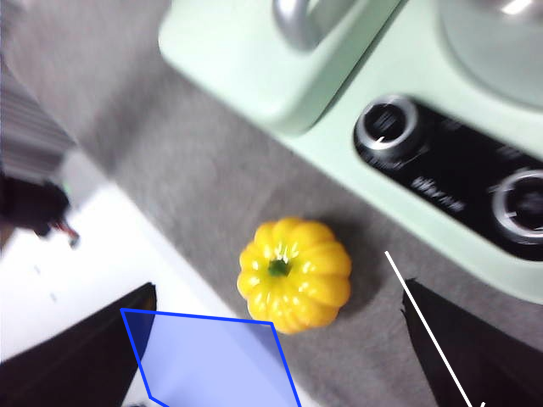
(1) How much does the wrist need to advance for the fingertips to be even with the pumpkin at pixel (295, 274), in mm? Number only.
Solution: 115
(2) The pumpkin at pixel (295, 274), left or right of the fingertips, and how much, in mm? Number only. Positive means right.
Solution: 10
